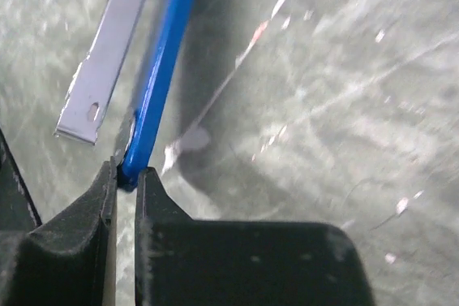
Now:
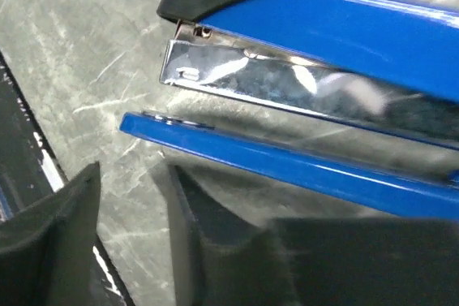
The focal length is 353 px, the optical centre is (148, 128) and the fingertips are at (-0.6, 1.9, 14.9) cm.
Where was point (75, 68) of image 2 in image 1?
[73, 176]
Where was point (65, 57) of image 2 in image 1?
[66, 167]
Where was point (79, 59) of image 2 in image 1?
[76, 169]
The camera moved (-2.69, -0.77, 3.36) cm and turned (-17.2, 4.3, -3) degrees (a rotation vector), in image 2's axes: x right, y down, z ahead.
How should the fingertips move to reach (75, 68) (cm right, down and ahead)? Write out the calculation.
Match in image 1: (73, 176)
Lens distortion: small
Without the rotation = (73, 176) rotated by (17.2, -4.3, 3) degrees = (44, 64)
Shift in x = 44 − 75 = -31 px
Pixels from centre = 44 − 148 = -104 px
Depth = (focal length × move right − pixels from centre × move ahead) ÷ shift = (353 × (-2.69) − (-104) × 3.36) ÷ (-31) = (-949.57 − (-349.44)) ÷ (-31) = -600.13 ÷ (-31) = 19.4 cm
Right of the camera = (x − centre x) × depth ÷ focal length = (75 − 148) × 19.4 ÷ 353 = -4.0 cm
Down from the camera = (y − centre y) × depth ÷ focal length = (68 − 128) × 19.4 ÷ 353 = -3.3 cm
From the fingertips = (right, down, depth) − fingertips = (-4.0, -3.3, 19.4) − (-0.6, 1.9, 14.9) = (-3.4, -5.2, 4.5) cm
If I closed now, would that point be between the fingertips? no
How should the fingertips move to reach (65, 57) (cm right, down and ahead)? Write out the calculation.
Match in image 1: (66, 167)
Lens distortion: small
Without the rotation = (66, 167) rotated by (17.2, -4.3, 3) degrees = (37, 54)
Shift in x = 37 − 65 = -28 px
Pixels from centre = 37 − 148 = -111 px
Depth = (focal length × move right − pixels from centre × move ahead) ÷ shift = (353 × (-2.69) − (-111) × 3.36) ÷ (-28) = (-949.57 − (-372.96)) ÷ (-28) = -576.61 ÷ (-28) = 20.6 cm
Right of the camera = (x − centre x) × depth ÷ focal length = (65 − 148) × 20.6 ÷ 353 = -4.8 cm
Down from the camera = (y − centre y) × depth ÷ focal length = (57 − 128) × 20.6 ÷ 353 = -4.1 cm
From the fingertips = (right, down, depth) − fingertips = (-4.8, -4.1, 20.6) − (-0.6, 1.9, 14.9) = (-4.2, -6.0, 5.7) cm
If I closed now, would that point be between the fingertips? no
